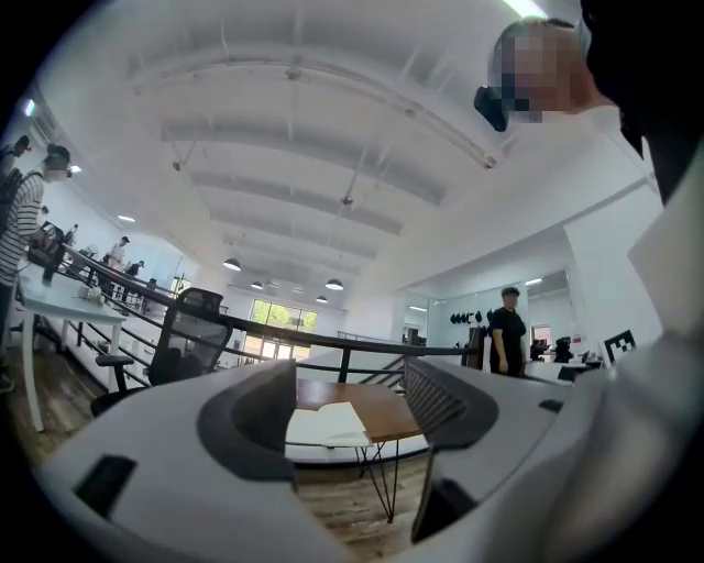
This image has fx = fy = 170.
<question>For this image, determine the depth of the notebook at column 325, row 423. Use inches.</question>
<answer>17.9 in</answer>
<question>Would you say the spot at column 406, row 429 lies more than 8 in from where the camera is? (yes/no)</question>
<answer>yes</answer>
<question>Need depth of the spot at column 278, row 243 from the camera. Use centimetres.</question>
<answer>509.9 cm</answer>
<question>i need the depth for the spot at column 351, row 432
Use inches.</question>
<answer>16.1 in</answer>
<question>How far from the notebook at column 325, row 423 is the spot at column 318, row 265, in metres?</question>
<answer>5.664 m</answer>
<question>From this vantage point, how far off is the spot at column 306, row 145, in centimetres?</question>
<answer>216.3 cm</answer>
